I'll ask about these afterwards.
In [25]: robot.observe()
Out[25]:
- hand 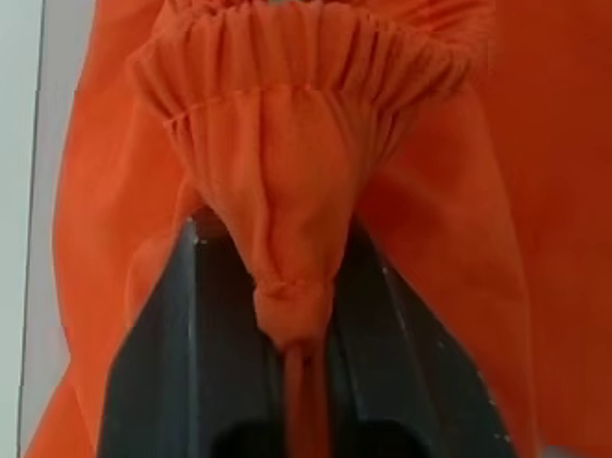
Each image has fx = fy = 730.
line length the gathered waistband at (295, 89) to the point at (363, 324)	2.2 cm.
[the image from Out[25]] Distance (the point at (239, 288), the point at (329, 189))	1.2 cm.
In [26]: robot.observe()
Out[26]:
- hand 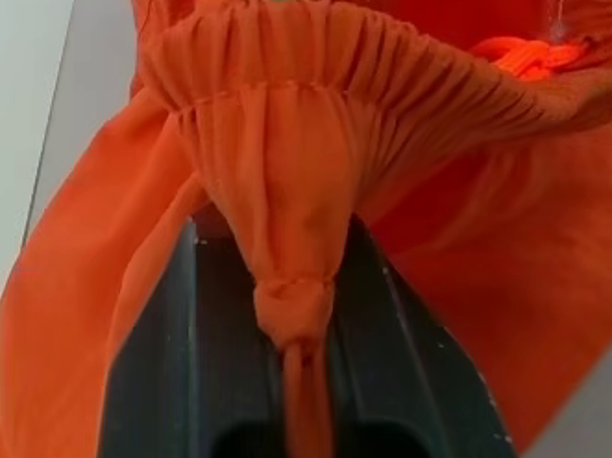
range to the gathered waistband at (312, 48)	6.6 cm.
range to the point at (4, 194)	35.5 cm.
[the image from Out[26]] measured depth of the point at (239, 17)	6.5 cm.
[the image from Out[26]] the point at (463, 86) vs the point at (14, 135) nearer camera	The point at (463, 86).
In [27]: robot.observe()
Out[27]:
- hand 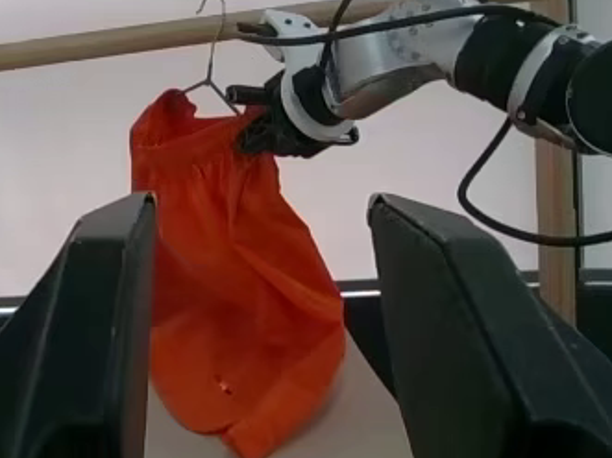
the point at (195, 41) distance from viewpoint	68.0 cm.
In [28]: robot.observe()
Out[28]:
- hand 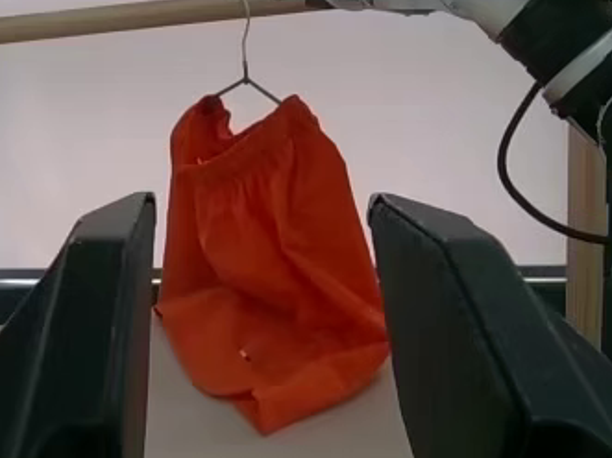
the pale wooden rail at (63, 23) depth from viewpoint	73.3 cm.
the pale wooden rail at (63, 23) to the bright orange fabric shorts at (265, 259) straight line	33.2 cm.
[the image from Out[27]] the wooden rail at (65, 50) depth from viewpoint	72.9 cm.
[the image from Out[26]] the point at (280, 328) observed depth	6.5 cm.
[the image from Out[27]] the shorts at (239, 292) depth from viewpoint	66.8 cm.
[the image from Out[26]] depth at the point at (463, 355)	6.7 cm.
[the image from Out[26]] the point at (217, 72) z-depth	6.6 cm.
